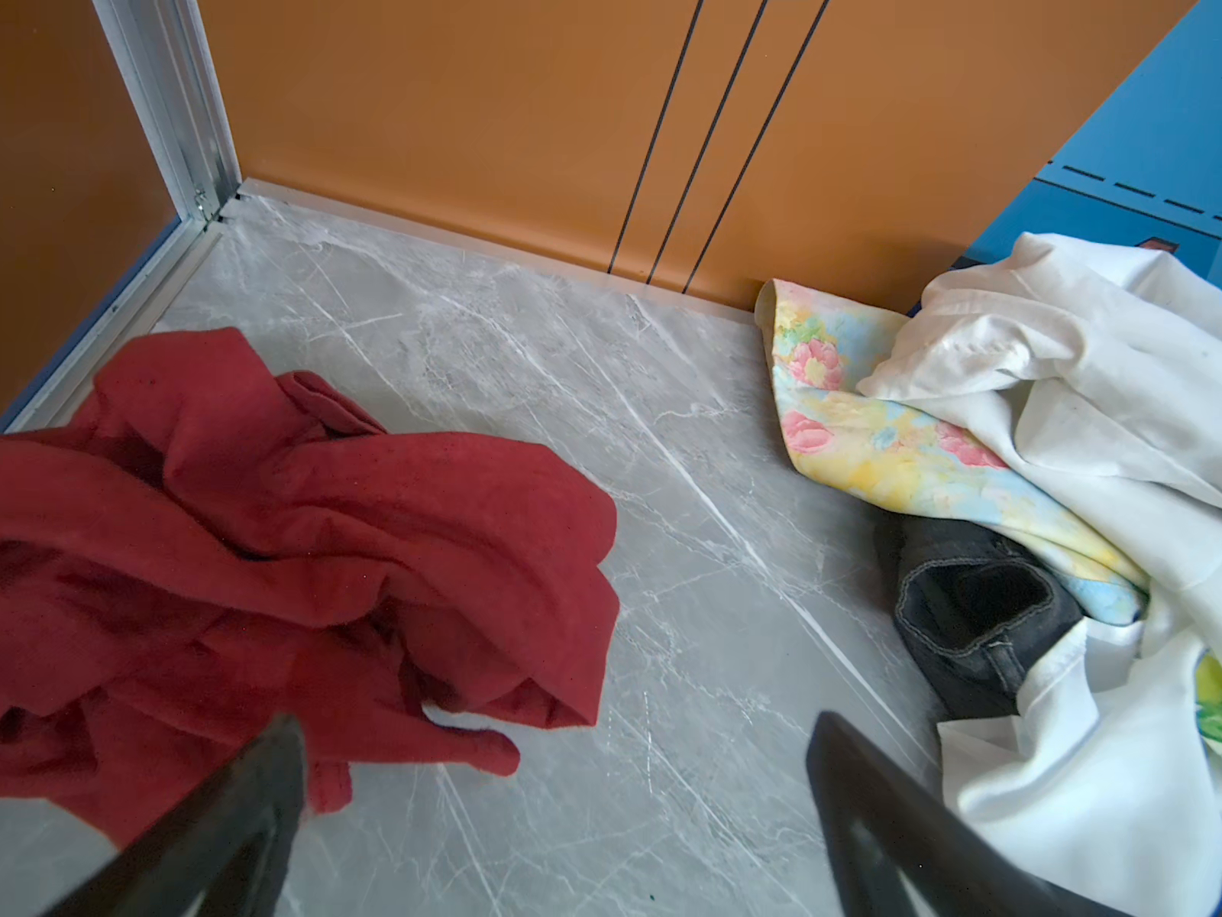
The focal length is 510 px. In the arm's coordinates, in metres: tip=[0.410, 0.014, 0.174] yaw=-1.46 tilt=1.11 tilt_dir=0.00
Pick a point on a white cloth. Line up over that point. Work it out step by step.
White cloth: pixel (1120, 380)
Where the gripper would land: (477, 812)
Offset right in the picture: about 0.295 m
Offset up in the picture: about 0.163 m
Picture right, in the arm's axes = (cos(yaw), sin(yaw)) = (cos(-1.46), sin(-1.46)) = (0.111, -0.994)
Picture up, in the arm's axes = (-sin(yaw), cos(yaw)) = (0.994, 0.111)
Move = offset right * picture right + offset up * picture up = 0.295 * (0.111, -0.994) + 0.163 * (0.994, 0.111) = (0.195, -0.275) m
Goal = tip + move = (0.410, 0.014) + (0.195, -0.275) = (0.605, -0.261) m
Length of the move = sqrt(0.195^2 + (-0.275)^2) = 0.337 m
Lined up to begin with (within 0.02 m)? 0.337 >= 0.02, so no
